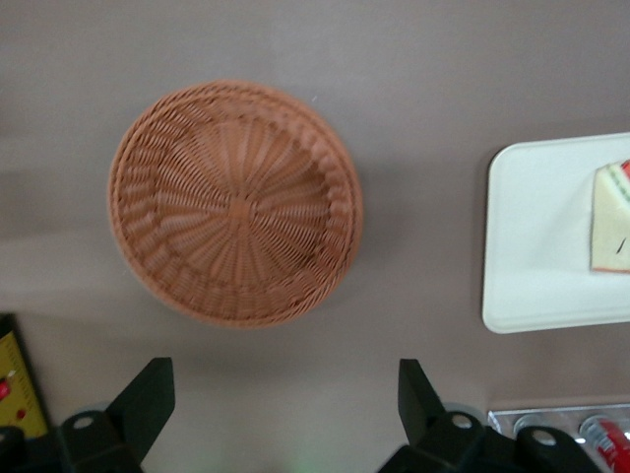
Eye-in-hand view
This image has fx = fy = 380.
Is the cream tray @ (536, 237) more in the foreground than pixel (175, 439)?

Yes.

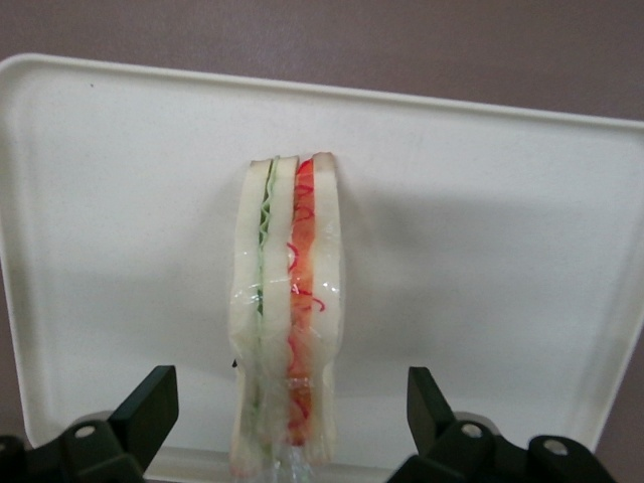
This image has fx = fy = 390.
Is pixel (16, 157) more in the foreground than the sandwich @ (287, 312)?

No.

